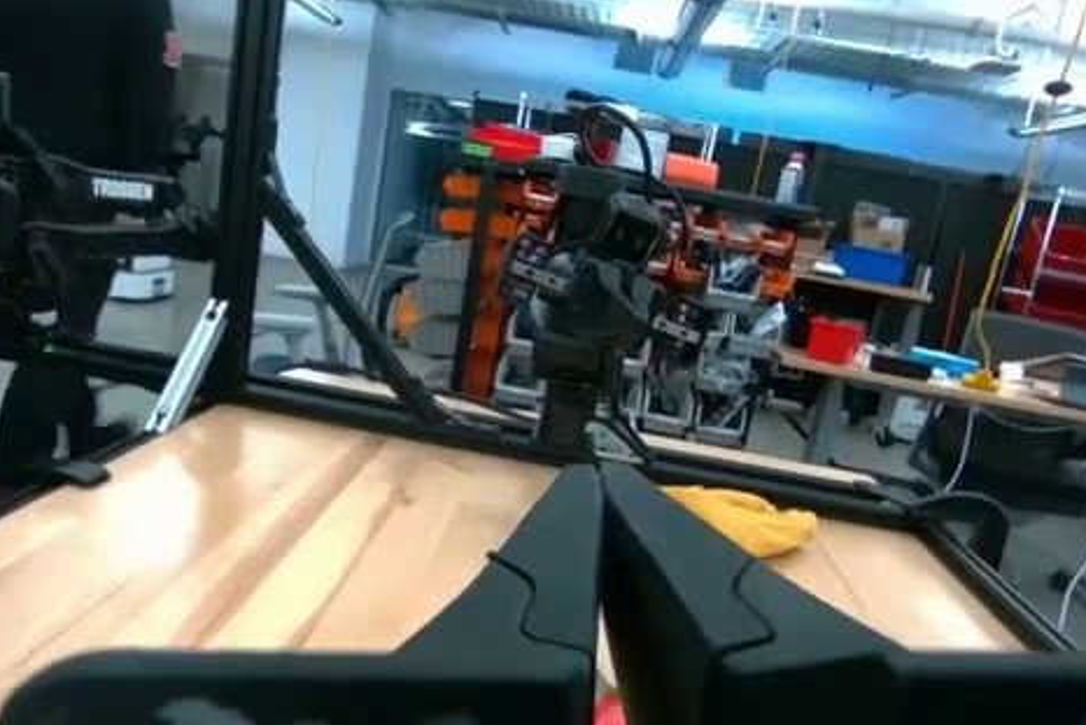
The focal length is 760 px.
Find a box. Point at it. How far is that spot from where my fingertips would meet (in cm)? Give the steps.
Where the fingertips would meet: at (592, 494), depth ≈ 10.9 cm
Box: at (877, 229), depth ≈ 442.4 cm
Forward = object depth - fingertip depth = 442.4 - 10.9 = 431.5 cm
Right of the fingertips ≈ 209.6 cm
Down from the fingertips ≈ -81.8 cm
Total distance = √(forward² + right² + down²) = √(431.5² + 209.6² + (-81.8)²) = 486.6 cm
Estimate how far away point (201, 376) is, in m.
0.73
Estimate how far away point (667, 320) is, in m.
0.64
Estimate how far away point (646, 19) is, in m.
4.90
